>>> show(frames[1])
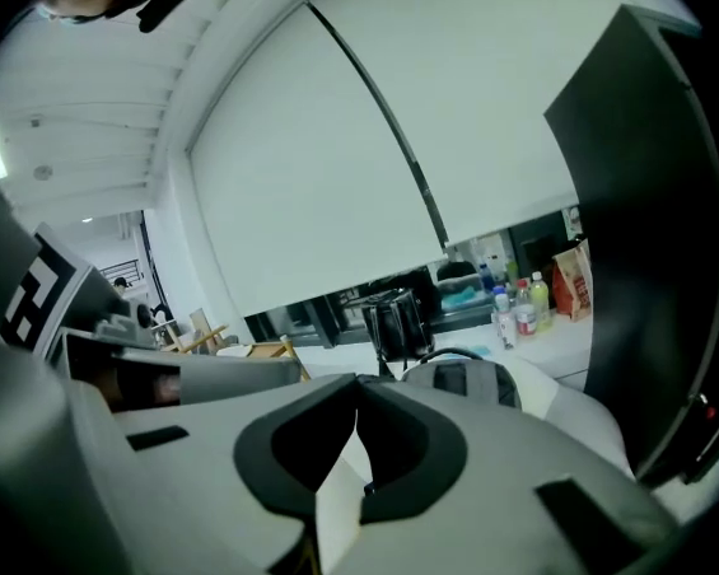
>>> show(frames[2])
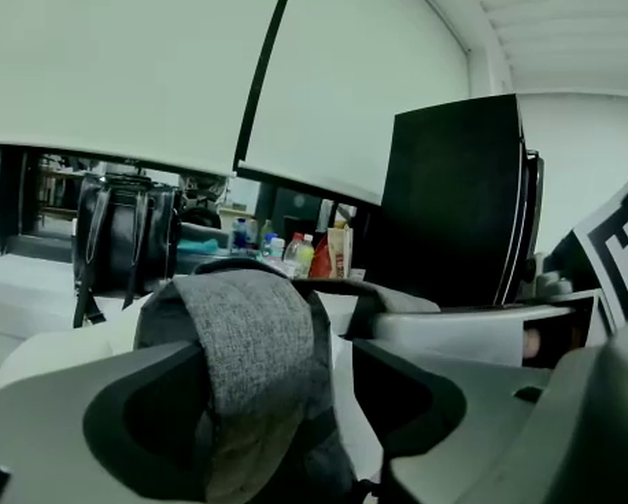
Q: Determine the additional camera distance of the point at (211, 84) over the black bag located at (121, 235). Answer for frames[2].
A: 7.9 cm.
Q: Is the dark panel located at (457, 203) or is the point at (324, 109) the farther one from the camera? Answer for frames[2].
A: The point at (324, 109).
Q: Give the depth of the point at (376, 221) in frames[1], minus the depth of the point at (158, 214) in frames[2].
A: 33.3 cm.
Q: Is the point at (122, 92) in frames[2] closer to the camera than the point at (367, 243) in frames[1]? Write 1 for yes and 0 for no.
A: 1
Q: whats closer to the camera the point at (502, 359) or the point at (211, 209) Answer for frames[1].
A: The point at (502, 359).
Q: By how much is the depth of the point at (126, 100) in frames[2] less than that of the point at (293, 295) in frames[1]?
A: 77.2 cm.
